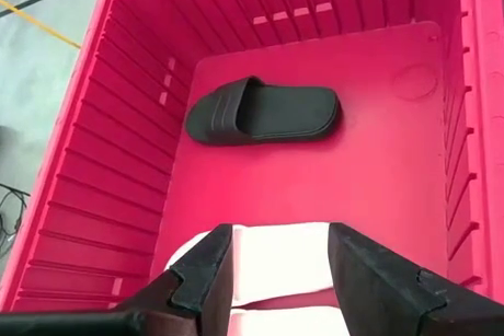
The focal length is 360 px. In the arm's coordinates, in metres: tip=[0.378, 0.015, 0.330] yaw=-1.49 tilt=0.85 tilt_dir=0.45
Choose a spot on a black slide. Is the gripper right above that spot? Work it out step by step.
Black slide: at (253, 113)
Spot straight below the gripper: (375, 305)
Gap right in the image ≈ -0.128 m
Gap up in the image ≈ 0.263 m
Image right, in the arm's axes = (cos(yaw), sin(yaw)) = (cos(-1.49), sin(-1.49)) = (0.081, -0.997)
Image up, in the arm's axes = (-sin(yaw), cos(yaw)) = (0.997, 0.081)
Move = gap right × image right + gap up × image up = -0.128 × (0.081, -0.997) + 0.263 × (0.997, 0.081) = (0.252, 0.149) m
Goal = tip + move = (0.378, 0.015) + (0.252, 0.149) = (0.630, 0.164) m
Length of the move = √(0.252² + 0.149²) = 0.293 m
Lined up (within 0.02 m)? 0.293 ≥ 0.02, so no
